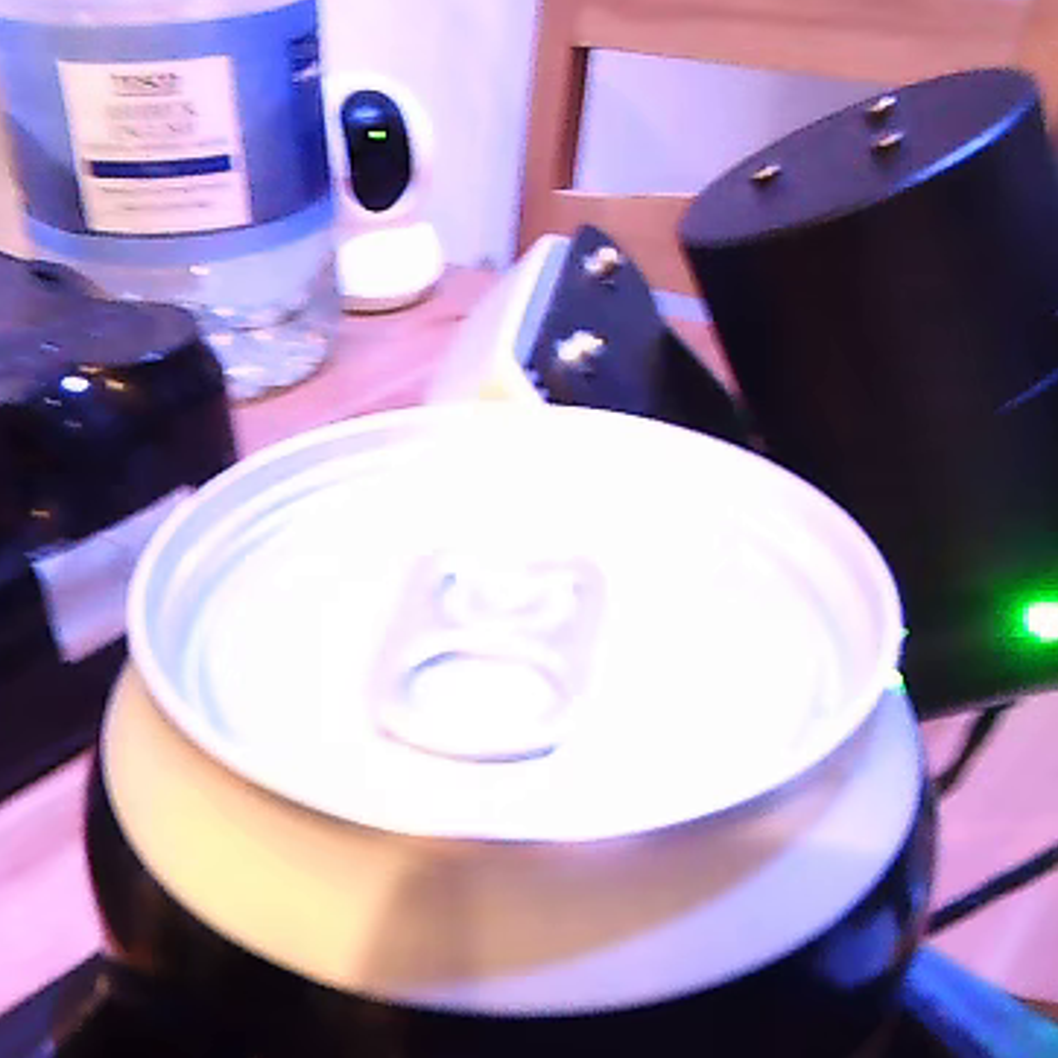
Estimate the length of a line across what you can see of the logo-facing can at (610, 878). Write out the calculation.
Actual size ≈ 5.6 cm
Edge pixels: (94, 874), (924, 881)
Size in the image = √((924 − 94)² + (881 − 874)²) = 830 px
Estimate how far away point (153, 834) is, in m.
0.085
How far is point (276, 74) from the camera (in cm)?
58.0
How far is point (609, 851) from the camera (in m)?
0.075
